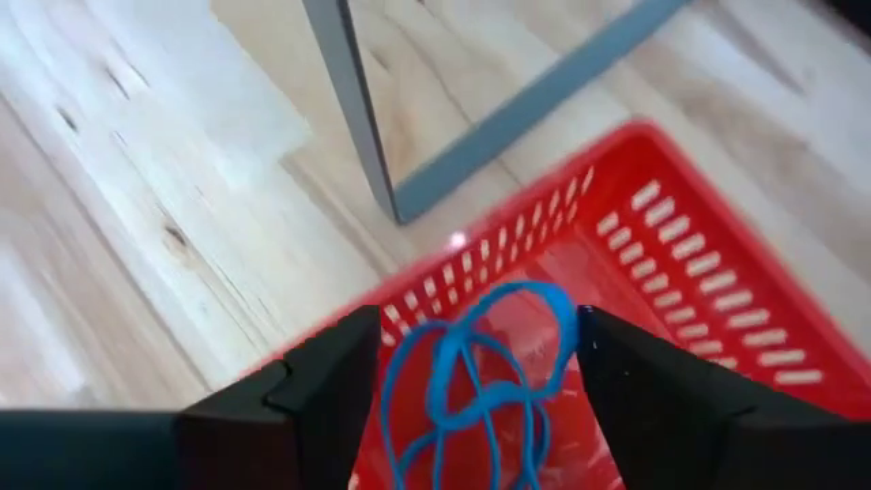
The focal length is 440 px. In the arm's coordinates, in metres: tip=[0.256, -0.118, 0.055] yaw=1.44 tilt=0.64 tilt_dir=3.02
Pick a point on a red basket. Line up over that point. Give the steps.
Red basket: pixel (621, 230)
Spot straight below the gripper: (463, 339)
Offset right in the image ≈ 0.058 m
Offset up in the image ≈ 0.040 m
Image right, in the arm's axes = (cos(yaw), sin(yaw)) = (cos(1.44), sin(1.44)) = (0.130, 0.991)
Image up, in the arm's axes = (-sin(yaw), cos(yaw)) = (-0.991, 0.130)
Move = offset right · image right + offset up · image up = 0.058 · (0.130, 0.991) + 0.040 · (-0.991, 0.130) = (-0.032, 0.063) m
New position = tip + move = (0.256, -0.118) + (-0.032, 0.063) = (0.224, -0.055) m
Distance to move = √((-0.032)² + 0.063²) = 0.071 m
Already lined up (within 0.02 m)? 0.071 ≥ 0.02, so no
